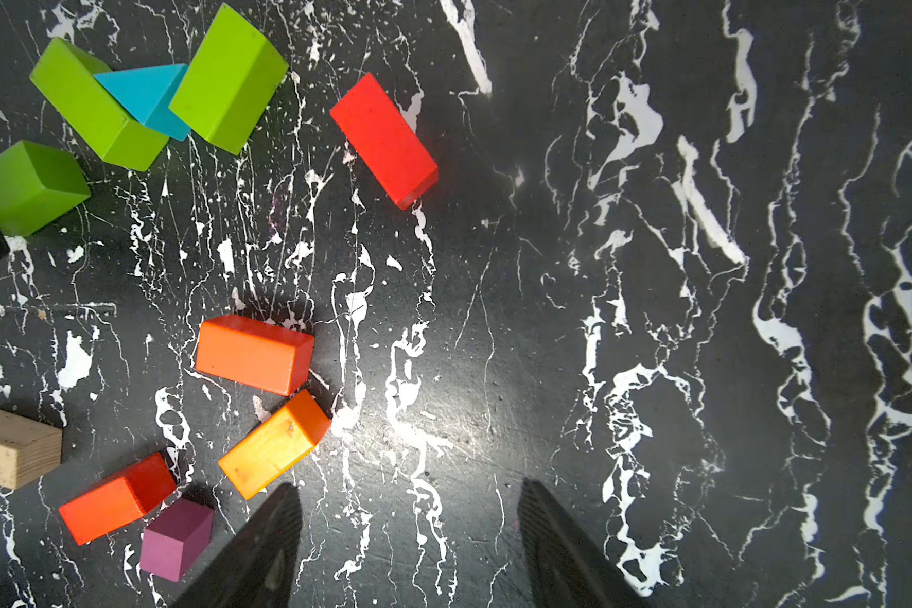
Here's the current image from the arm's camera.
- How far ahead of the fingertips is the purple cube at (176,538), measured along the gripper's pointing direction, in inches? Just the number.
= 2.9
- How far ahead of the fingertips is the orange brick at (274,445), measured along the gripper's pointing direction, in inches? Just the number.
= 3.4
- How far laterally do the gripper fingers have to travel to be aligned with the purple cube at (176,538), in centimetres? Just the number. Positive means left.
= 15.7
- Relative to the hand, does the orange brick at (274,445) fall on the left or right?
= left
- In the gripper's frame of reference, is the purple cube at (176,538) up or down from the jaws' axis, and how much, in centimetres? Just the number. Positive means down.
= 14.2
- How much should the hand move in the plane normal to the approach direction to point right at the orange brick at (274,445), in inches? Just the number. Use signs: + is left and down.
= (3.4, 3.0)
